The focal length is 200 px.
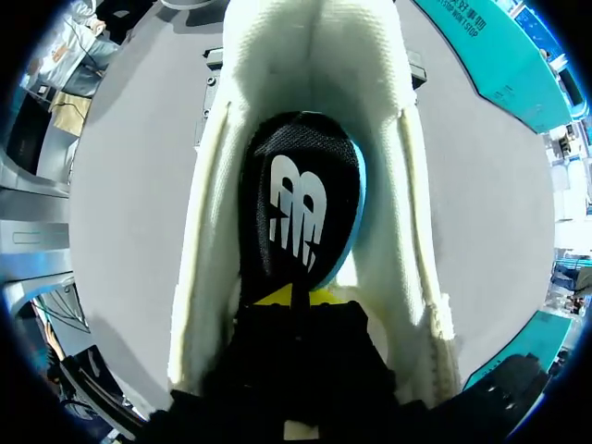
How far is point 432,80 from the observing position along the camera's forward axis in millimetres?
144

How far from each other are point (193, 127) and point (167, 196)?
6.4cm

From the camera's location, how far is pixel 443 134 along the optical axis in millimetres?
141

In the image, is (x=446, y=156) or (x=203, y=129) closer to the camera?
(x=203, y=129)

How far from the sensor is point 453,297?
133 mm

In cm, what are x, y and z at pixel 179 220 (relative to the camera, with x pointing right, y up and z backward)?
(-9.7, -0.6, -13.7)

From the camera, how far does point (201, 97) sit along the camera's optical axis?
5.58 inches

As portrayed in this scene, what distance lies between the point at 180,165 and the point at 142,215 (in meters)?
0.061

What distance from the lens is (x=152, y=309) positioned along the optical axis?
5.21 inches

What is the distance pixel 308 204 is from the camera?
0.092m

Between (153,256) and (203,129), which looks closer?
(203,129)

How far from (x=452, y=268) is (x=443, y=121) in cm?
14.3

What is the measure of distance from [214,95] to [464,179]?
0.215 m

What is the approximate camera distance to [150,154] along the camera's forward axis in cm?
14.0

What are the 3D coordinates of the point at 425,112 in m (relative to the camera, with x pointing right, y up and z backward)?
(0.119, 0.096, -0.142)

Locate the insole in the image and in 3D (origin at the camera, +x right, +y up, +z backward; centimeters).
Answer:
[301,208], at (0.0, 0.2, -9.2)

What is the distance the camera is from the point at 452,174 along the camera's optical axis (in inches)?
5.46
